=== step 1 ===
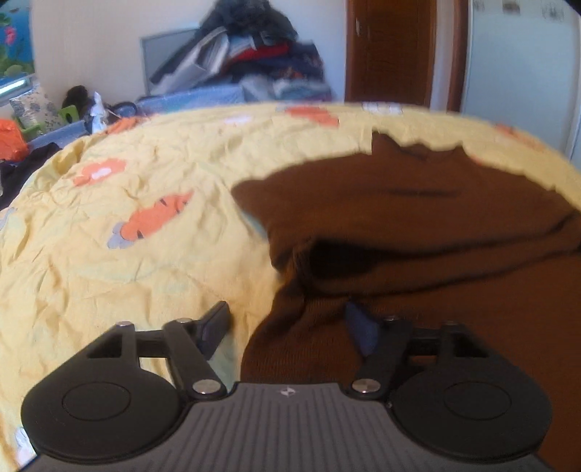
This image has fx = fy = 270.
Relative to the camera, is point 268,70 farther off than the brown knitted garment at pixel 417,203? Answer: yes
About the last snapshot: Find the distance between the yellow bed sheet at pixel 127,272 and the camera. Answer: 17.9 centimetres
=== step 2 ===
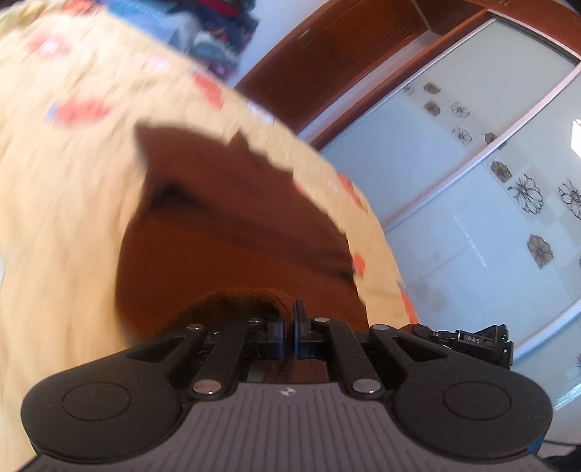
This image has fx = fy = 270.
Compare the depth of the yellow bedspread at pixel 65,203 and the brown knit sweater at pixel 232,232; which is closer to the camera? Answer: the yellow bedspread
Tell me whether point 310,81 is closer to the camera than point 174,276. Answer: no
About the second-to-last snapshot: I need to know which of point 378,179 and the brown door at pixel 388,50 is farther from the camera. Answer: the brown door at pixel 388,50
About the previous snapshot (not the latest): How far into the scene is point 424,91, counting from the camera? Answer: 208.2 centimetres
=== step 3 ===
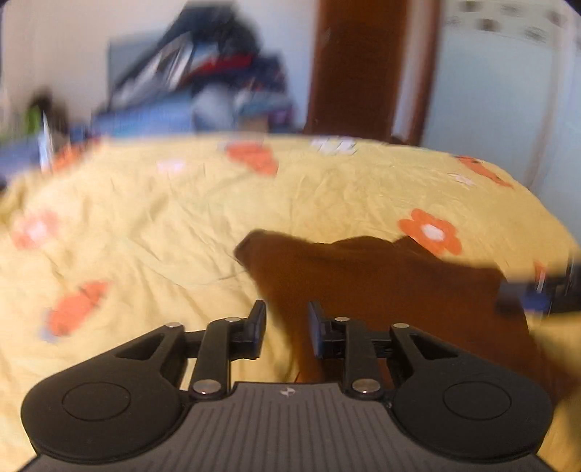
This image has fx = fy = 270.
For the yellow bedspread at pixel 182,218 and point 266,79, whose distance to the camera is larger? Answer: point 266,79
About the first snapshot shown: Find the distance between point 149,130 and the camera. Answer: 45.7 centimetres
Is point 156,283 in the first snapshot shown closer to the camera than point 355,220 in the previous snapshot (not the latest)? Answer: yes
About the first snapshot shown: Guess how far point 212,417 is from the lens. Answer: 4.7 centimetres
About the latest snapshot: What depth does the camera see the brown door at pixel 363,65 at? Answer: 199.4 centimetres
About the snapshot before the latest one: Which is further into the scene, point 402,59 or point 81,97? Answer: point 402,59
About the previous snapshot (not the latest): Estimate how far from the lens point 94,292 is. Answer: 16.6 centimetres
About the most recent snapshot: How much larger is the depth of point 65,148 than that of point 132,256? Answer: 24.0 centimetres
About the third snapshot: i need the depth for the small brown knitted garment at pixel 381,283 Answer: 21.5 centimetres
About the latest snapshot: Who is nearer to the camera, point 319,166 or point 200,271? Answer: point 200,271
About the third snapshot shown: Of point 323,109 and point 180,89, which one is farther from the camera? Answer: point 323,109
